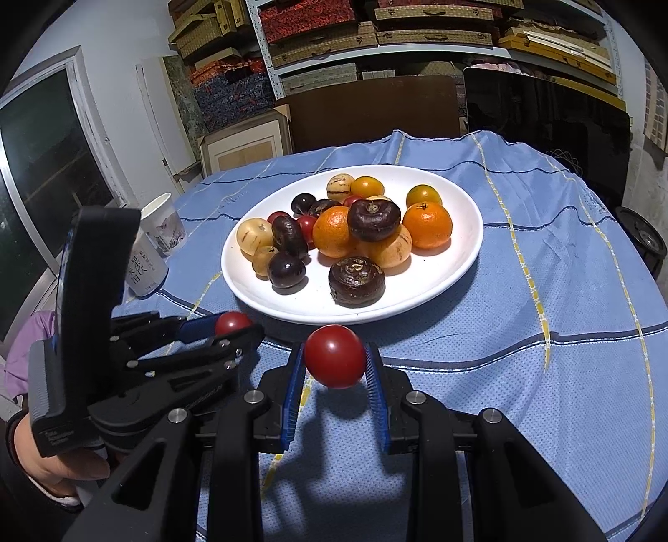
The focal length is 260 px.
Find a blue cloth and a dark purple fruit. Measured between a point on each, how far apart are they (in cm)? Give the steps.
Blue cloth: at (488, 324), depth ≈ 16.2 cm
Dark purple fruit: at (286, 269), depth ≈ 20.6 cm
Offset across the image ≈ 15.6 cm
Depth offset = 20.6 - 16.2 = 4.4 cm
Distance = √(offset across the image² + depth offset²) = √(15.6² + 4.4²) = 16.2 cm
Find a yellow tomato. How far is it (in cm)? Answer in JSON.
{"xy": [365, 187], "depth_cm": 27.1}
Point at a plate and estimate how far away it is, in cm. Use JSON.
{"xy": [425, 277], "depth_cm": 19.9}
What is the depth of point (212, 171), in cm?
133.8
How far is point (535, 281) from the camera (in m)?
0.16
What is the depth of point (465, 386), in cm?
13.4
